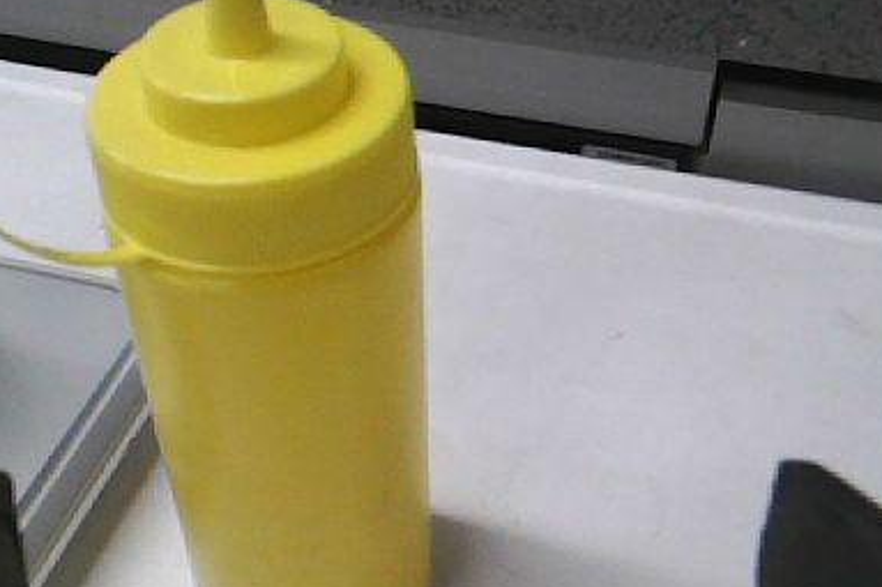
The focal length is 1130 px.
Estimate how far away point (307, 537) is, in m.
0.244
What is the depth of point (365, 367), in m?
0.218
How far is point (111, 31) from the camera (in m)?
0.525
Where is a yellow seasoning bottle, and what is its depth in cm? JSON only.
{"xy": [252, 125], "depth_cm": 19.2}
